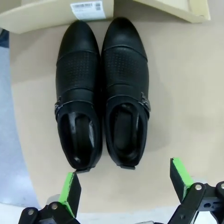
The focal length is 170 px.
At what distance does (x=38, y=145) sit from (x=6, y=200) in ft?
5.415

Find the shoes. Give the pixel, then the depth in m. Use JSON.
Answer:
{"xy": [101, 94], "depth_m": 0.279}

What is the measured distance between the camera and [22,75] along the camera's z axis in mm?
329

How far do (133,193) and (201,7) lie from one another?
46.4 cm

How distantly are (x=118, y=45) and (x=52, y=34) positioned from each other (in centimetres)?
14.7

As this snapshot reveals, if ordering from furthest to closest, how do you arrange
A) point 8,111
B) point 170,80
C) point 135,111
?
point 8,111
point 170,80
point 135,111

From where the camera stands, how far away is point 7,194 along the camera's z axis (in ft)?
4.463

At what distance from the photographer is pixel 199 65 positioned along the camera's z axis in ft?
1.076

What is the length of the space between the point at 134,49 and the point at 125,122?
13.2cm

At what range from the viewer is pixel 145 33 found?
1.039ft

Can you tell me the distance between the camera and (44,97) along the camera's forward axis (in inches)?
13.34

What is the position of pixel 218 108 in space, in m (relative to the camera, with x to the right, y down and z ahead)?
(0.251, -0.011, 0.346)

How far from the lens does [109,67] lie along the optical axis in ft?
0.919

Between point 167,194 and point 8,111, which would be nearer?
point 167,194

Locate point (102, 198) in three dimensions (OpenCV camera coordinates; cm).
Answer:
(-2.5, 21.6, 38.7)

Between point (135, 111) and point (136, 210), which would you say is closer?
point (135, 111)

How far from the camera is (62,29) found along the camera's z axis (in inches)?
12.30

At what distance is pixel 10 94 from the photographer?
119.0 centimetres

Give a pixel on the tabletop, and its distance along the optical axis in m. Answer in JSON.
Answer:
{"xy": [194, 94], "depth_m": 0.340}
